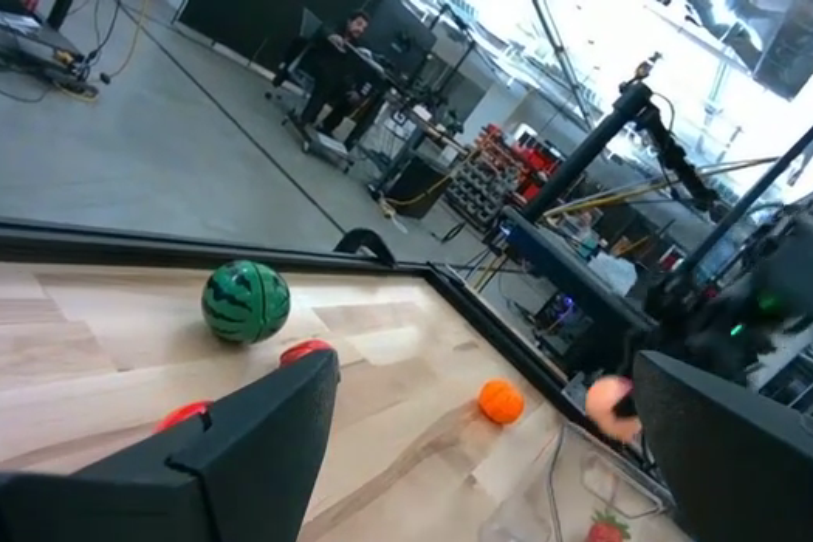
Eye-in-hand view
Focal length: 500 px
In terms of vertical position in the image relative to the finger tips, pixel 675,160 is further up.
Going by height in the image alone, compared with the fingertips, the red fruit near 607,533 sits lower.
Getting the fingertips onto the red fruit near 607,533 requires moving 13 centimetres to the right, 29 centimetres down and 23 centimetres forward.
